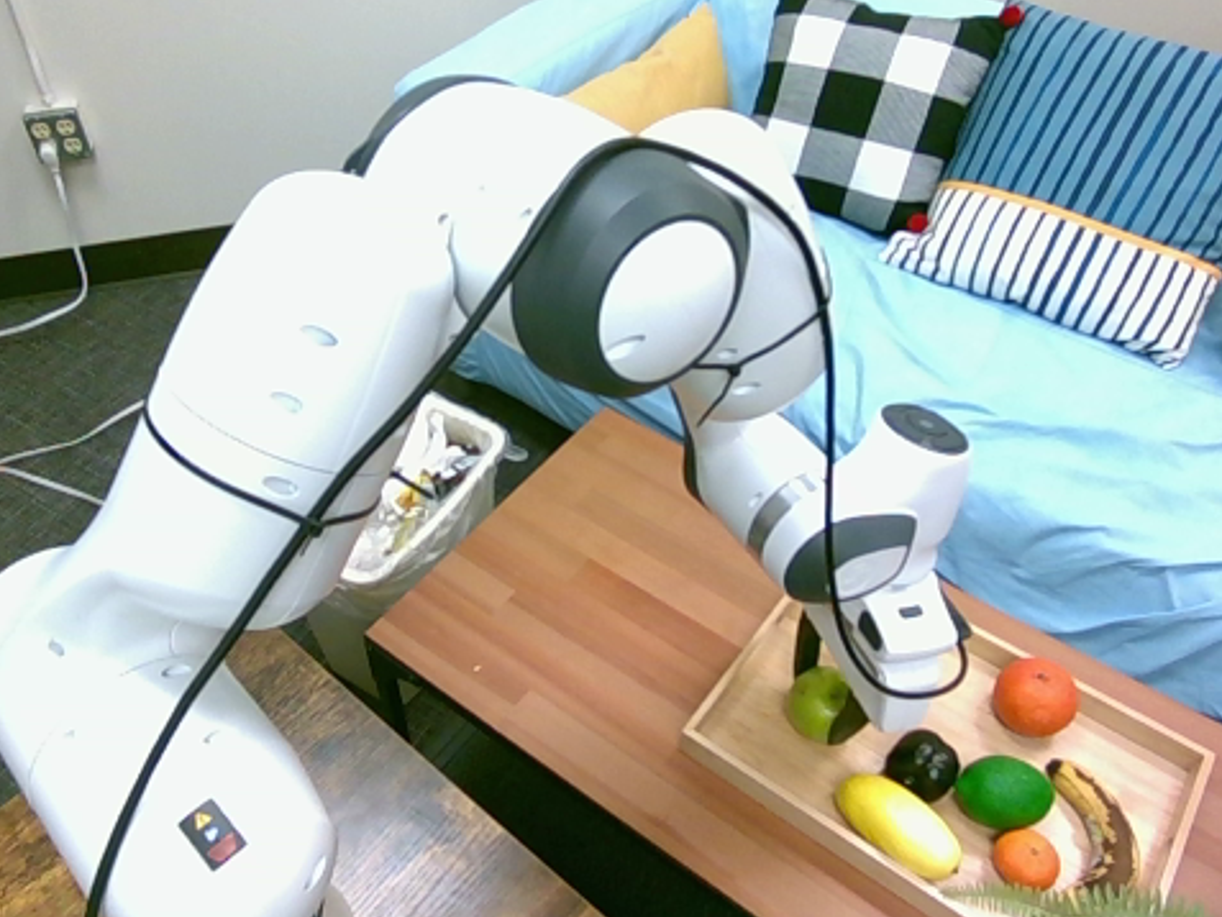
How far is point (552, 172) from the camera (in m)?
0.407
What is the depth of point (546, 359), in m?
0.411
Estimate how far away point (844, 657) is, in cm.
87.5
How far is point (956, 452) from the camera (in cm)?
73.1
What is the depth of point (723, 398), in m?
0.572
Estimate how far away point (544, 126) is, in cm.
42.8
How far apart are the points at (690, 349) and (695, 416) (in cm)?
32.6
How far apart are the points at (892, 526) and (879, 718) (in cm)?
19.2
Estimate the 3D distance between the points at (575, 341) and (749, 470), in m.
0.400
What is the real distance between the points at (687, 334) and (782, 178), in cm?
13.2
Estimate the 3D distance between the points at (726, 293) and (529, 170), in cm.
9.5
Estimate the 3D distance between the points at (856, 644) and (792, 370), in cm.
38.7
